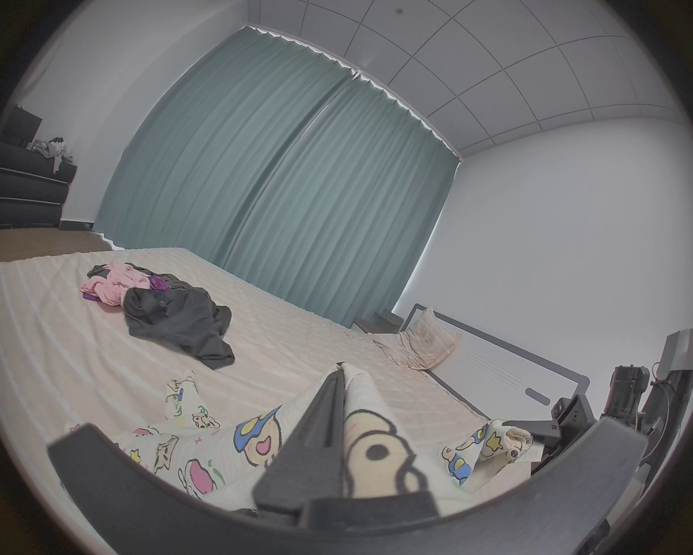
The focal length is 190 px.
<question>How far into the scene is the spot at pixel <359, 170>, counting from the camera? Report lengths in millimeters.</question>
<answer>1637 mm.</answer>
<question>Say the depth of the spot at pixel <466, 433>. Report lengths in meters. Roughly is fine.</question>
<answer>0.56 m.</answer>
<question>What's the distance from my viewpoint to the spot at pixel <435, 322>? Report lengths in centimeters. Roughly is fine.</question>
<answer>132 cm.</answer>
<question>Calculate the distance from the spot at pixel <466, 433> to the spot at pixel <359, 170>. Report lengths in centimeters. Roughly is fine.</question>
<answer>204 cm.</answer>
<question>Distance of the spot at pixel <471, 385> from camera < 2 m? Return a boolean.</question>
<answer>True</answer>
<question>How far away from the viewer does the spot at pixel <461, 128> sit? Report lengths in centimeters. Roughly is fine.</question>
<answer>157 cm.</answer>
